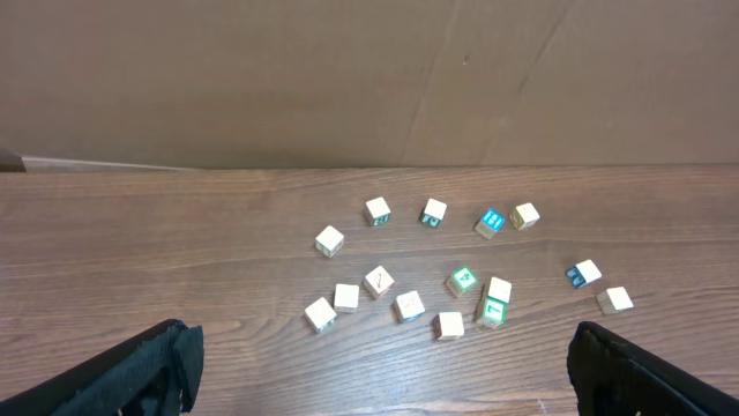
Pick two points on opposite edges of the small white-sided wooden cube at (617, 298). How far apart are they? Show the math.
Physical size ≈ 4.2 cm
Endpoints: (601, 307), (627, 294)
Size in the image = √((627 - 601)² + (307 - 294)²) = 29 px
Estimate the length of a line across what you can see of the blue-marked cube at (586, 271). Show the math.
Physical size ≈ 4.2 cm
Endpoints: (570, 280), (596, 267)
Size in the image = √((596 - 570)² + (280 - 267)²) = 29 px
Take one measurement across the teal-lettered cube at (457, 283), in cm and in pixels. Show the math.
Physical size ≈ 4.0 cm
Endpoints: (450, 290), (472, 272)
Size in the image = √((472 - 450)² + (290 - 272)²) = 28 px
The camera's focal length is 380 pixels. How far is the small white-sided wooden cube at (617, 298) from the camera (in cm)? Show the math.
Depth = focal length × physical size / size in the image = 380 × 4.2 / 29 = 55.0 cm
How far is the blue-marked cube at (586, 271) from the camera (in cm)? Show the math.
Depth = focal length × physical size / size in the image = 380 × 4.2 / 29 = 55.0 cm
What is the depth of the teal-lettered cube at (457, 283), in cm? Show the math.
Depth = focal length × physical size / size in the image = 380 × 4.0 / 28 = 54.3 cm
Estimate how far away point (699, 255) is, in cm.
65.0
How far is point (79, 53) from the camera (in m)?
0.465
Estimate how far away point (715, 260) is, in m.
0.649
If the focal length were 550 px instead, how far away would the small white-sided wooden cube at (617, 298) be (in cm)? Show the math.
Depth = focal length × physical size / size in the image = 550 × 4.2 / 29 = 79.7 cm
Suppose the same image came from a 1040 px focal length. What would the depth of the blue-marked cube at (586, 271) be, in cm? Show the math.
Depth = focal length × physical size / size in the image = 1040 × 4.2 / 29 = 150.6 cm
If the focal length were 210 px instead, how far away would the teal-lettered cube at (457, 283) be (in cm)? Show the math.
Depth = focal length × physical size / size in the image = 210 × 4.0 / 28 = 30.0 cm
